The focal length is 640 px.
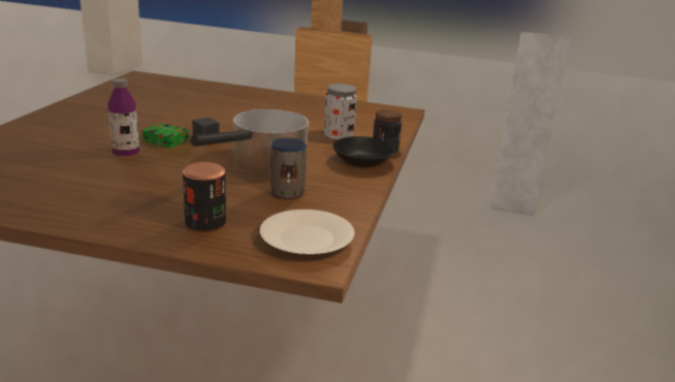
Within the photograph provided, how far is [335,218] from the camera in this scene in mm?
1210

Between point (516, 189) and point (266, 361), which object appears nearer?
point (266, 361)

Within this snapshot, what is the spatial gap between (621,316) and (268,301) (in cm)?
117.1

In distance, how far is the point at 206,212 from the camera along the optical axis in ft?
3.766

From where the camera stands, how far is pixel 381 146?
61.39 inches

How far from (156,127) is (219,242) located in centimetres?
55.1

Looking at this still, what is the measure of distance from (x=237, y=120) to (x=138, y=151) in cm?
23.9

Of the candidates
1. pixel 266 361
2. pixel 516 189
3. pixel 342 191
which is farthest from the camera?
pixel 516 189

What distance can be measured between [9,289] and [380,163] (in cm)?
131.8

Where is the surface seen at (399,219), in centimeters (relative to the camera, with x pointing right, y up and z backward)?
(26.0, -11.8, -265.6)

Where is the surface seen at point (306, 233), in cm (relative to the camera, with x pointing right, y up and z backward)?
(-5.8, -7.9, -117.5)

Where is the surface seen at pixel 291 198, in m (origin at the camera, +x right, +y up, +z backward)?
(-0.094, -0.016, -1.313)

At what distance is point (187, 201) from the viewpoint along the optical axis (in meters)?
1.149

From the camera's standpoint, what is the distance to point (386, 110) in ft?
5.211

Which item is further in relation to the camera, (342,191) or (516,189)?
(516,189)

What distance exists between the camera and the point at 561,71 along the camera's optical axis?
98.43 inches

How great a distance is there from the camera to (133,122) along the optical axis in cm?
145.8

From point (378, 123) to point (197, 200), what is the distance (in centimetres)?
57.5

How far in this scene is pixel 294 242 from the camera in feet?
3.756

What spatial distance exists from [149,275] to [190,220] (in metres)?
1.100

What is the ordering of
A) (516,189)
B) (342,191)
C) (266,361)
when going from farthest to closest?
(516,189) → (266,361) → (342,191)

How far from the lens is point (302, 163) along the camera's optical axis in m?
1.296
